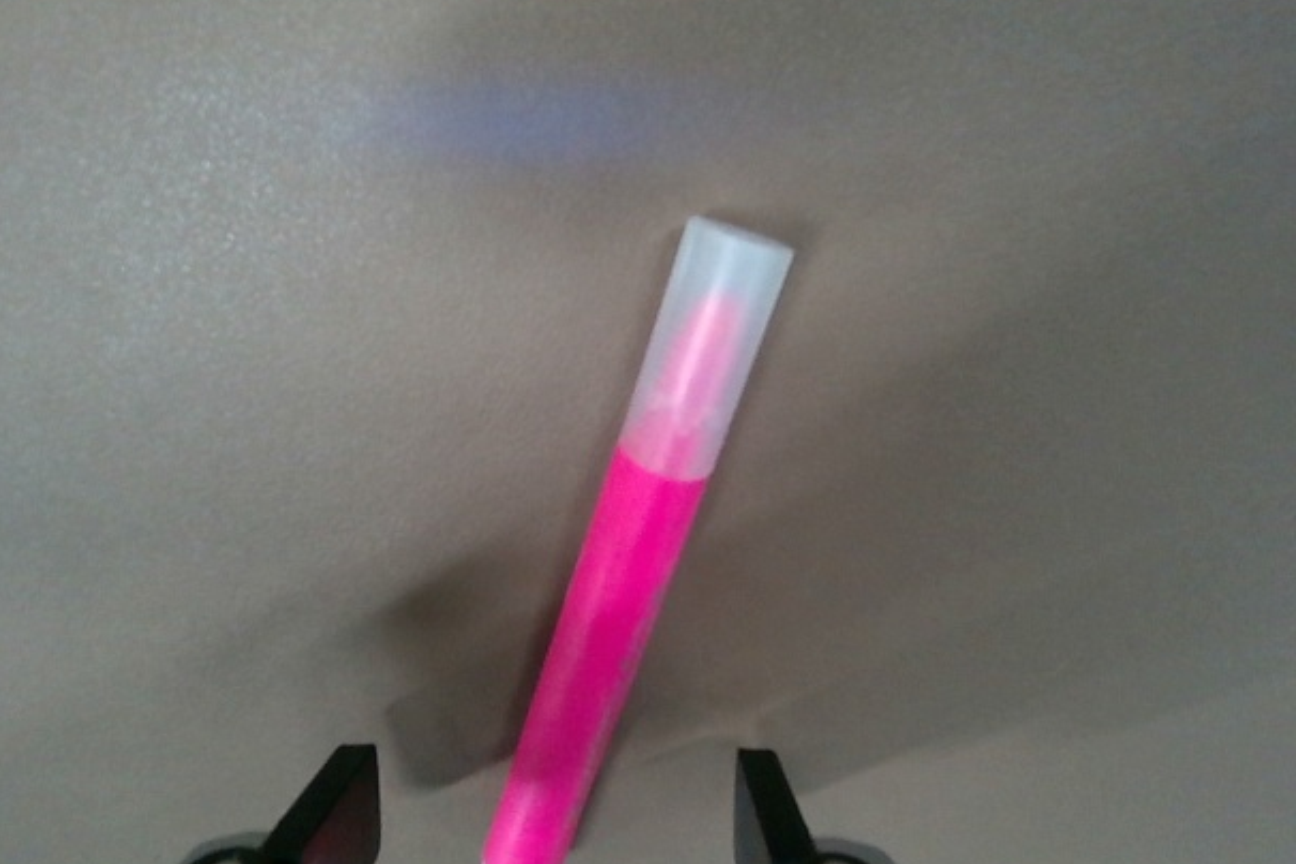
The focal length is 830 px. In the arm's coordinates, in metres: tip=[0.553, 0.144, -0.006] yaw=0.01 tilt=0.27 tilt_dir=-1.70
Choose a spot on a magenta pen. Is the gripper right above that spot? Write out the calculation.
Magenta pen: pixel (728, 276)
Going straight down, the gripper lands at: (562, 785)
Gap right in the picture ≈ 0.029 m
Gap up in the picture ≈ 0.099 m
Picture right, in the arm's axes = (cos(yaw), sin(yaw)) = (cos(0.01), sin(0.01)) = (1.000, 0.010)
Picture up, in the arm's axes = (-sin(yaw), cos(yaw)) = (-0.010, 1.000)
Move = gap right × picture right + gap up × picture up = 0.029 × (1.000, 0.010) + 0.099 × (-0.010, 1.000) = (0.028, 0.099) m
New position = tip + move = (0.553, 0.144) + (0.028, 0.099) = (0.581, 0.243) m
Length of the move = √(0.028² + 0.099²) = 0.103 m
Lined up (within 0.02 m)? 0.103 ≥ 0.02, so no
